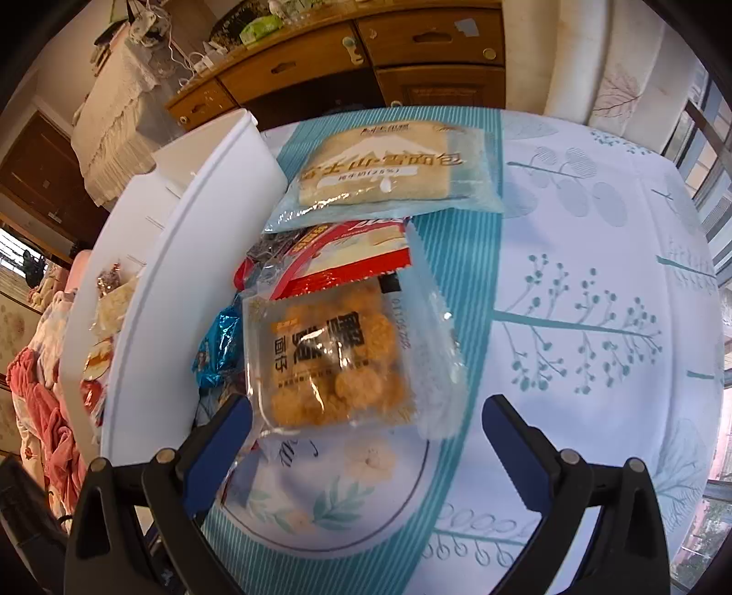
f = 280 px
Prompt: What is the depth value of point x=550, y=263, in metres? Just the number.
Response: 0.146

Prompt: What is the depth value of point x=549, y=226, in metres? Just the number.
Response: 0.152

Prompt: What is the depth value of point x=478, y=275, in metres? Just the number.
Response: 0.158

